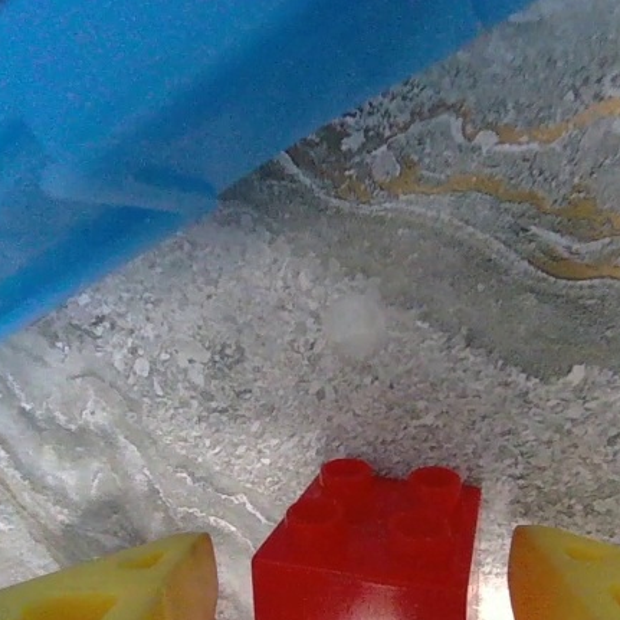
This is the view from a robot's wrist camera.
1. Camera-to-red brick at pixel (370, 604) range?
7.8 centimetres
